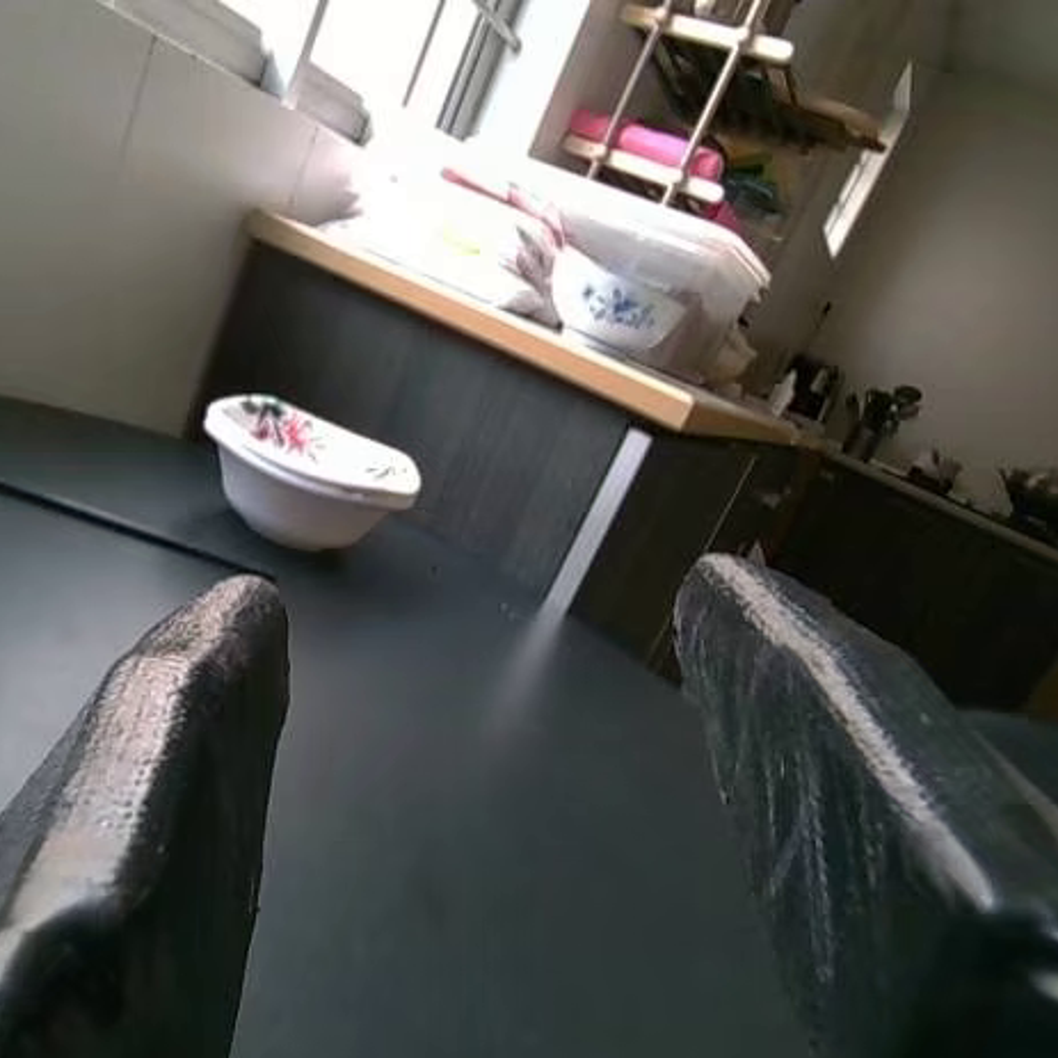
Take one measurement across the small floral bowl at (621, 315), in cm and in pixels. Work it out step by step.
True size ≈ 10.8 cm
Endpoints: (550, 282), (668, 337)
Size in pixels = √((668 − 550)² + (337 − 282)²) = 130 px
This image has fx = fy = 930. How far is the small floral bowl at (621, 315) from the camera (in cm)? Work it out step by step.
Depth = focal length × true size ÷ size in pixels = 930 × 10.8 ÷ 130 = 77.3 cm
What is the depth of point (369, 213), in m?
0.868
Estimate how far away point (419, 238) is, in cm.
83.3
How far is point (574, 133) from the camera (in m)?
1.182
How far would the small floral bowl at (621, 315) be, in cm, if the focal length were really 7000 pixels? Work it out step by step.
Depth = focal length × true size ÷ size in pixels = 7000 × 10.8 ÷ 130 = 581.5 cm
